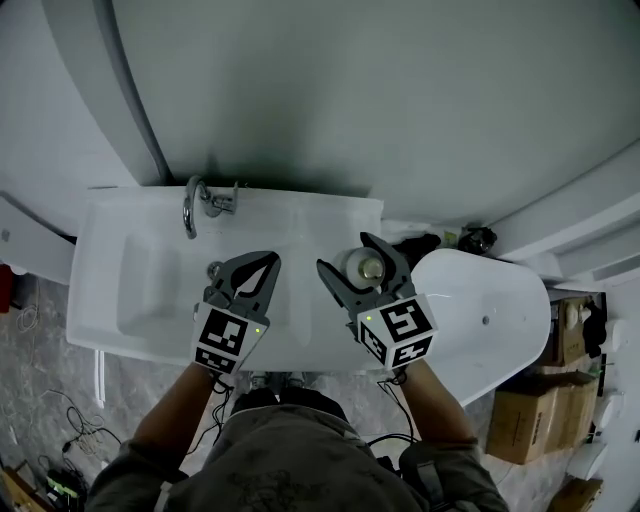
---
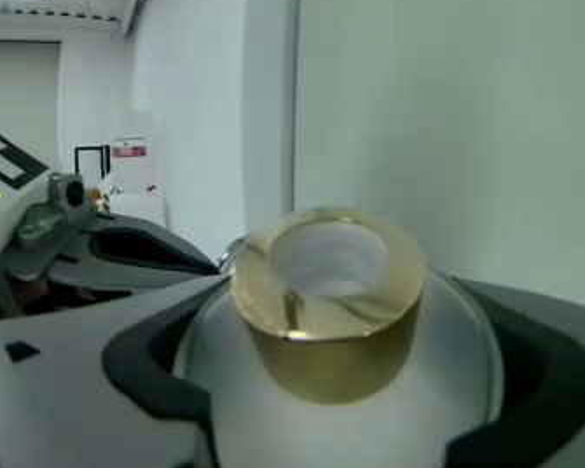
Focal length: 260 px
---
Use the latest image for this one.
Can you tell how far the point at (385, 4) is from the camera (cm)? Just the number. 36.9
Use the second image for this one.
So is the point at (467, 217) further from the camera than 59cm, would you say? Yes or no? No.
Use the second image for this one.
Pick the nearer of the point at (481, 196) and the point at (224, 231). point at (481, 196)
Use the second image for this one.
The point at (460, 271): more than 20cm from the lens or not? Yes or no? Yes.
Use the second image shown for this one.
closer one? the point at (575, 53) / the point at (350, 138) point at (575, 53)
